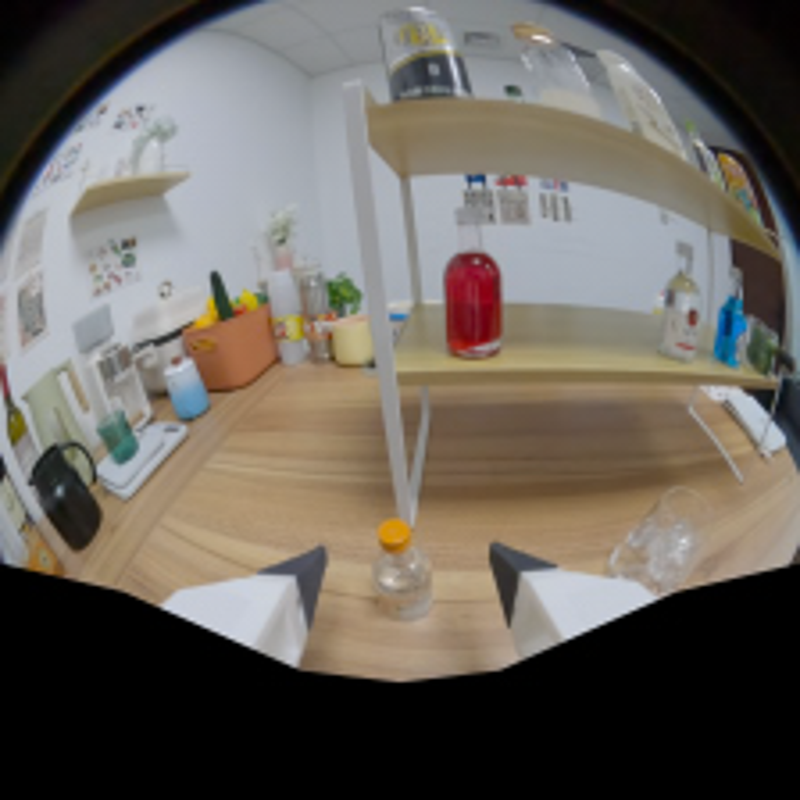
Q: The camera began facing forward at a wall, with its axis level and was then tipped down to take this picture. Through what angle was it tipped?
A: 28 degrees.
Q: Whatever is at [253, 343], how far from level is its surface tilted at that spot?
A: 82 degrees.
